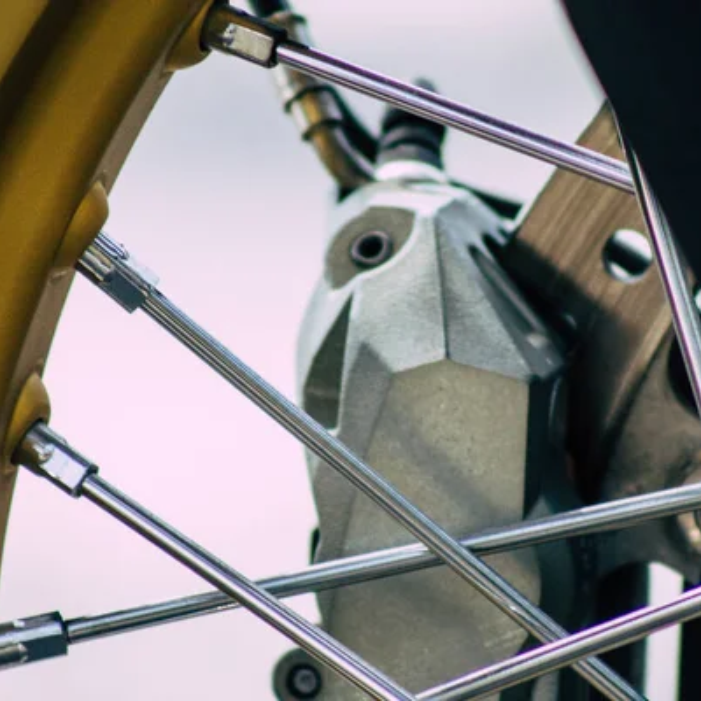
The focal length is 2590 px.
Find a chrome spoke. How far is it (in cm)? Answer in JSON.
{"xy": [346, 573], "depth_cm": 52.9}
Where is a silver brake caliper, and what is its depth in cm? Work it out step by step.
Position in the image: (424, 416)
Endpoints: (419, 169), (435, 679)
Span in pixels = sqrt((435 - 419)**2 + (679 - 169)**2) = 510 px
Real span ~ 11.9 cm
Distance = focal length * real span / span in pixels = 2590 * 11.9 / 510 = 60.4 cm
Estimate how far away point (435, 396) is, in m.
0.60
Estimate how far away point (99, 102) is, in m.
0.46
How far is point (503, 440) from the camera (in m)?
0.60
